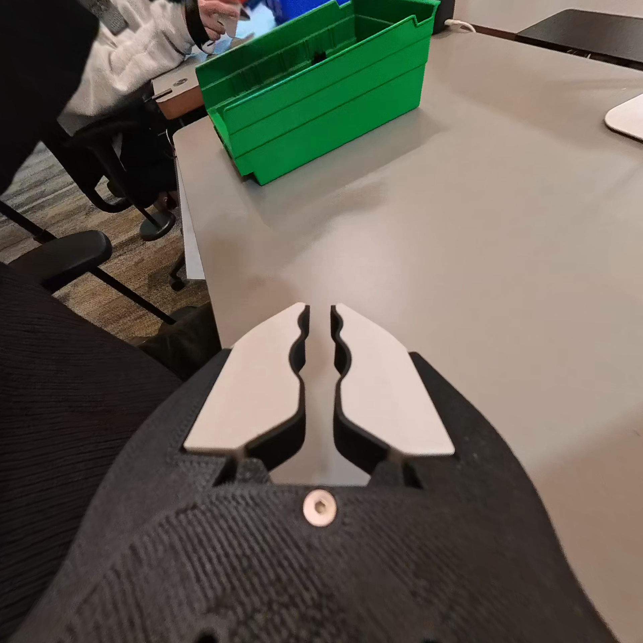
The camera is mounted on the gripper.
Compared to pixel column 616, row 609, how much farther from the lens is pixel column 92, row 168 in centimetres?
roughly 73.3 cm
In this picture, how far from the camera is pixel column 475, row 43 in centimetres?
roughly 46.1 cm
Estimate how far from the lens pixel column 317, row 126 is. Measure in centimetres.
roughly 35.9 cm
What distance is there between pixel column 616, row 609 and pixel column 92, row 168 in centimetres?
roughly 130.6 cm
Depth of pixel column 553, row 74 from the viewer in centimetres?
roughly 36.4 cm
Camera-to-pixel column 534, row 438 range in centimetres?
roughly 17.3 cm
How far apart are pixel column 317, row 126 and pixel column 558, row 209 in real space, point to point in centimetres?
roughly 29.5 cm
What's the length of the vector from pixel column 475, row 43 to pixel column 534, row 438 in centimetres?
roughly 63.4 cm
